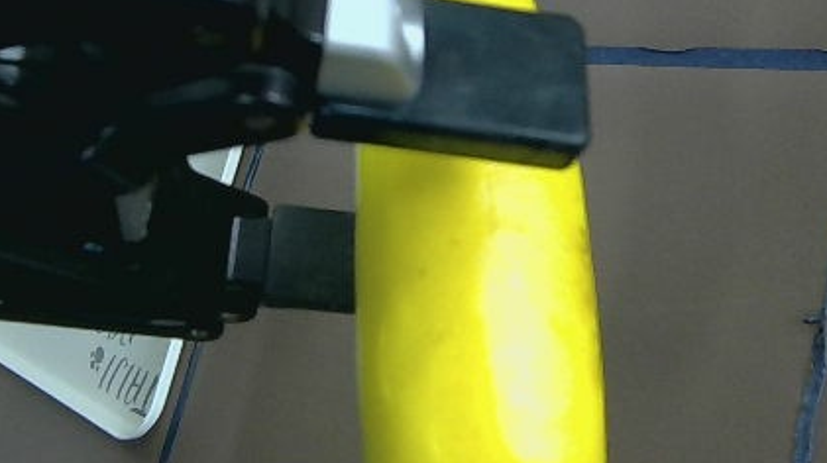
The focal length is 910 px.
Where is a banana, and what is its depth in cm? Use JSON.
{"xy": [474, 277], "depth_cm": 14.0}
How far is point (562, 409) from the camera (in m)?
0.135
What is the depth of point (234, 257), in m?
0.226
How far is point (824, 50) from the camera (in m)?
0.396
